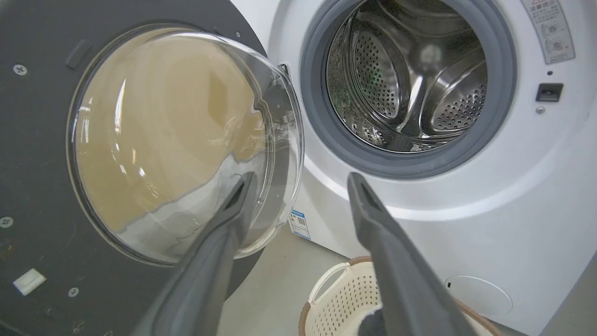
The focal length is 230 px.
how far the point at (310, 257) from the point at (435, 205)
[a] 88 millimetres
[b] 191 millimetres
[c] 413 millimetres
[c]

Report the depth value at the point at (459, 267).
[a] 427 millimetres
[b] 664 millimetres
[c] 274 millimetres
[a]

Give me the range from the camera to the point at (493, 189).
[a] 341 millimetres
[b] 89 millimetres
[c] 175 millimetres
[a]

I wonder if the point at (310, 257) is further away from the camera than the point at (352, 165).
[a] No
[b] Yes
[b]

Camera distance of the point at (364, 50)?
[a] 728 millimetres
[b] 1549 millimetres
[a]

Tell me the distance from the viewpoint to the point at (290, 237).
[a] 1202 millimetres
[b] 524 millimetres
[c] 794 millimetres
[c]

How far is the point at (459, 267) from the point at (364, 50)?
[a] 1199 millimetres
[b] 645 millimetres
[c] 2227 millimetres
[b]

camera to the point at (435, 205) distance pls
[a] 1951 millimetres
[b] 191 millimetres
[c] 414 millimetres
[d] 899 millimetres
[c]

